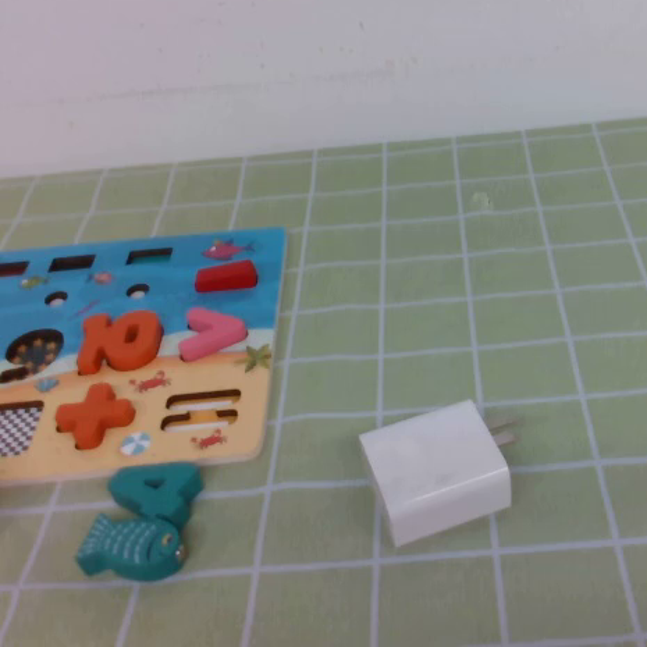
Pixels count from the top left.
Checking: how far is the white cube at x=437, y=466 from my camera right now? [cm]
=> That's 33.9 cm.
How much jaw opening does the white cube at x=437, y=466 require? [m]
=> About 0.052 m, judging by the image.
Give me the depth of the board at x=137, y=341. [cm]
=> It's roughly 42.8 cm from the lens.
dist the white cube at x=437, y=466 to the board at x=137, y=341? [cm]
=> Roughly 18.3 cm in a straight line.
